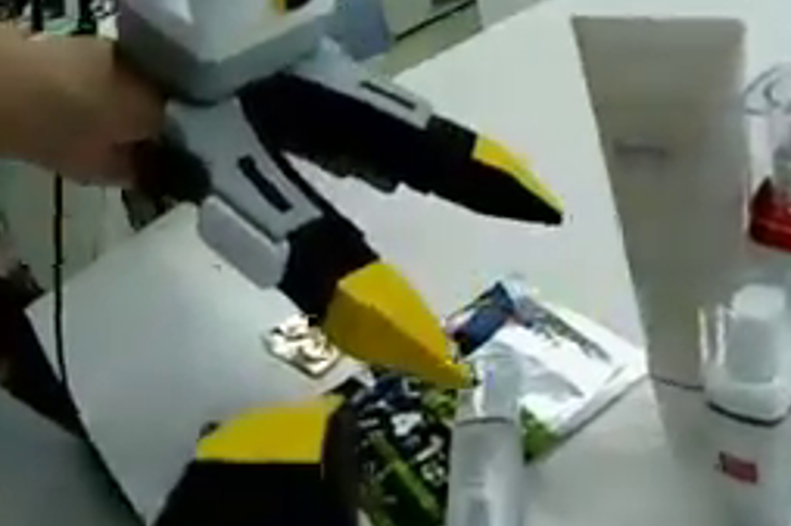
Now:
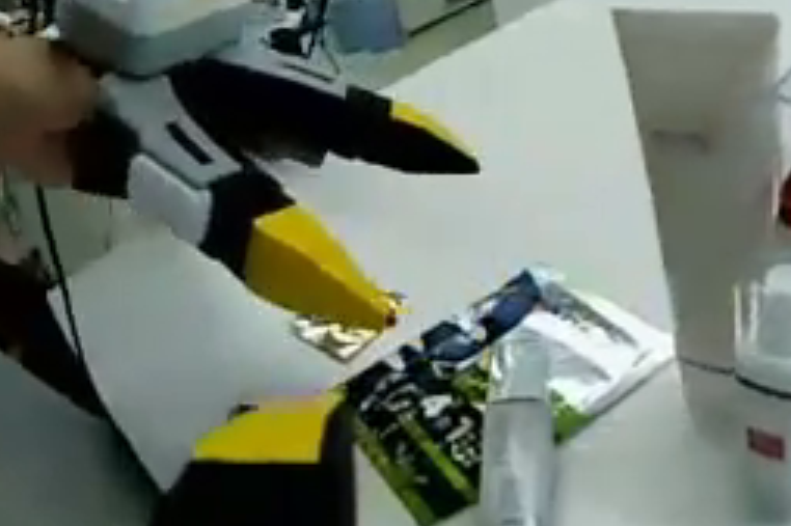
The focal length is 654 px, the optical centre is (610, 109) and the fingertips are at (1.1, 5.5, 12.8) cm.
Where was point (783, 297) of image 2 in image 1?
[750, 321]
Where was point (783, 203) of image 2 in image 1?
[753, 218]
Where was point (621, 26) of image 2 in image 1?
[581, 34]
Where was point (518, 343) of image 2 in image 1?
[490, 359]
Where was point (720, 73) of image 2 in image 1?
[687, 80]
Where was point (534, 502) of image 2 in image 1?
out of view
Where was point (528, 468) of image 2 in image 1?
[498, 489]
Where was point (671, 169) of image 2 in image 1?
[634, 183]
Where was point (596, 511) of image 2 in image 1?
out of view
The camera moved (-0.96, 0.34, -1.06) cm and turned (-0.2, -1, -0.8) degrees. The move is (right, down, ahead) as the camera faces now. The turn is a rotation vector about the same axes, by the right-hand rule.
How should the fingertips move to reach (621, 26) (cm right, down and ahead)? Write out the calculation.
Match in image 1: (581, 34)
Lens distortion: small
Without the rotation = (581, 34) rotated by (0.2, 1, 0.8) degrees = (593, 31)
Disparity in x = 593 - 621 = -28 px
Pixels from centre = 593 - 610 = -17 px
Depth = (focal length * move right - pixels from centre * move ahead) / disparity = (654 * (-0.96) - (-17) * (-1.06)) / (-28) = (-627.84 - 18.02) / (-28) = -645.86 / (-28) = 23.1 cm
Right of the camera = (x - centre x) * depth / focal length = (621 - 610) * 23.1 / 654 = 0.4 cm
Down from the camera = (y - centre y) * depth / focal length = (26 - 109) * 23.1 / 654 = -2.9 cm
From the fingertips = (right, down, depth) - fingertips = (0.4, -2.9, 23.1) - (1.1, 5.5, 12.8) = (-0.7, -8.4, 10.3) cm
Would the fingertips close on that exact spot? no
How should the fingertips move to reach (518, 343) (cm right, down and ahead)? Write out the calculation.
Match in image 1: (490, 359)
Lens distortion: too large to triangulate
Estimated depth ≈ 31.8 cm
Right of the camera ≈ -4.7 cm
Down from the camera ≈ 12.0 cm
From the fingertips = (right, down, depth) - fingertips = (-4.7, 12.0, 31.8) - (1.1, 5.5, 12.8) = (-5.8, 6.5, 19.0) cm
Would the fingertips close on that exact spot? no
